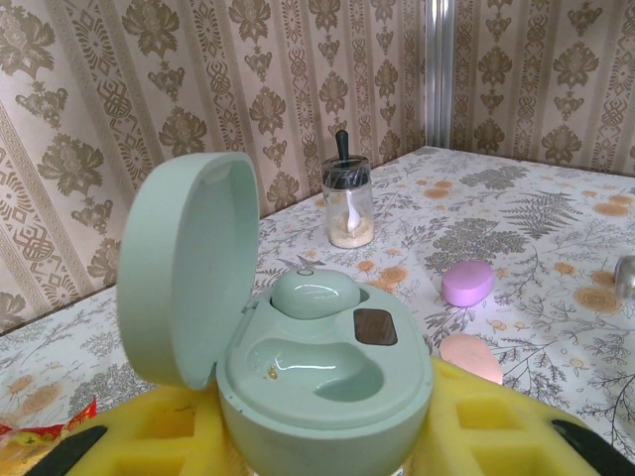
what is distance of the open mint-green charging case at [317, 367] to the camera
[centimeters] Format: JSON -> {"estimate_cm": 7.2}
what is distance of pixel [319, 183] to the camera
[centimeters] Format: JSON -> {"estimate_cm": 71.9}
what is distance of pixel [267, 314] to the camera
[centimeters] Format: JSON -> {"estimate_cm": 8.4}
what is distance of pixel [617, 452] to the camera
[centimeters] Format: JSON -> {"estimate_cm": 5.3}
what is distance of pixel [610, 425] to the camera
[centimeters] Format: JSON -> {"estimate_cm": 26.6}
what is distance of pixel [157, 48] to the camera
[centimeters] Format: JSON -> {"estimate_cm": 47.7}
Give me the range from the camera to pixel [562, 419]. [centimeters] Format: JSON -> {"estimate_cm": 6.0}
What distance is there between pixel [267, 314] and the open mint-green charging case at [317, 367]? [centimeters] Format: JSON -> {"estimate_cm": 1.8}
